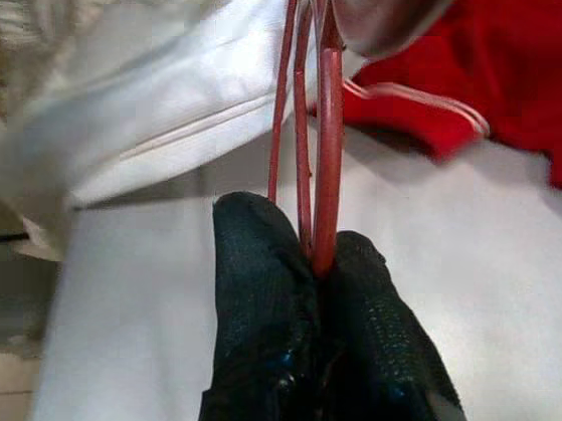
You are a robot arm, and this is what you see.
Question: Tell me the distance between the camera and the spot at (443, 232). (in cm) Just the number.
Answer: 23.8

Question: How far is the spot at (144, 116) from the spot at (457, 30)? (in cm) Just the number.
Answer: 23.0

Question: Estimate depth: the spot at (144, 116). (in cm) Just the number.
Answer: 20.9

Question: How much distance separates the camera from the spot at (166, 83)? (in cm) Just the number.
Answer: 20.1

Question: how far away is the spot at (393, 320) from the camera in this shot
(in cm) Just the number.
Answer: 6.3

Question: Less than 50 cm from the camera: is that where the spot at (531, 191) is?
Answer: Yes

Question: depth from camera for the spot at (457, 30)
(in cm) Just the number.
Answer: 29.4

